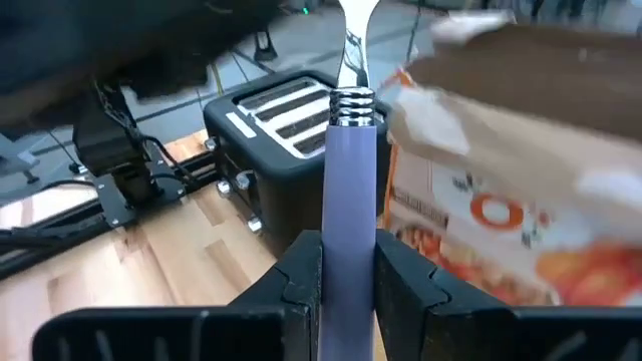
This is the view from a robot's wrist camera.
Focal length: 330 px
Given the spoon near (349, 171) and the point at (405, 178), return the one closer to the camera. the spoon near (349, 171)
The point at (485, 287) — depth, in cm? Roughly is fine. about 31 centimeters
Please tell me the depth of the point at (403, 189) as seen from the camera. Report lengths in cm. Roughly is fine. about 31 centimeters
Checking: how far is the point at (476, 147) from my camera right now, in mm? about 215 millimeters
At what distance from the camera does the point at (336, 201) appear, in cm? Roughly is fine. about 9 centimeters
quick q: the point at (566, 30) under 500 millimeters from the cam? yes
